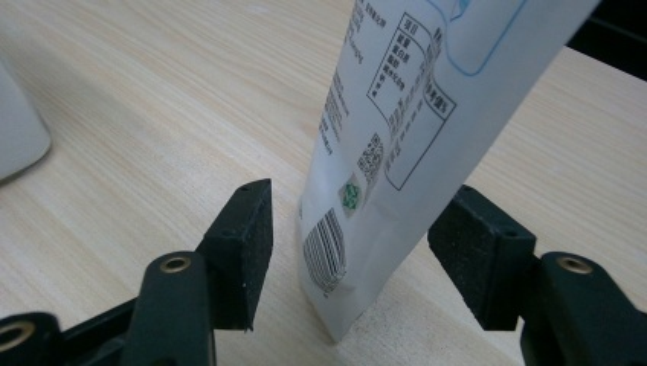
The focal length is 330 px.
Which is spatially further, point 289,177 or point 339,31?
point 339,31

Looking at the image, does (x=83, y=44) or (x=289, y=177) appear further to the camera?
(x=83, y=44)

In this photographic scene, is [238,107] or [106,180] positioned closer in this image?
[106,180]

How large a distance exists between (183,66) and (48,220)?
0.442 feet

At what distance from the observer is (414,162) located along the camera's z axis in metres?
0.060

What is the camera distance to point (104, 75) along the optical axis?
215 mm

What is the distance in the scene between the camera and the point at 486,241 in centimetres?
7.4

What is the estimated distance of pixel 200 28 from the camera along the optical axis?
0.271 metres

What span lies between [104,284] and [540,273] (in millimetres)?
154

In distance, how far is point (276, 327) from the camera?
0.457ft

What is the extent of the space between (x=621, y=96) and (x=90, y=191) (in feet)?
1.542

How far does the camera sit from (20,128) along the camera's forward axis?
0.517 feet

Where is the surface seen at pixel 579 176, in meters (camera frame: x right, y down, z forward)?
(0.189, -0.005, 0.242)

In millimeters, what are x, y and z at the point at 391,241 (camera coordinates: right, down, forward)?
(18, 16, 87)

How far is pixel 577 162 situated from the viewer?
0.830 ft

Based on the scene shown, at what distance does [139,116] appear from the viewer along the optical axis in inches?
7.81

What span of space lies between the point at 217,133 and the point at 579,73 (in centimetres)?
38.6

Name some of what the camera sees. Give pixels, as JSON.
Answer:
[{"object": "white pouch", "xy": [397, 138]}]
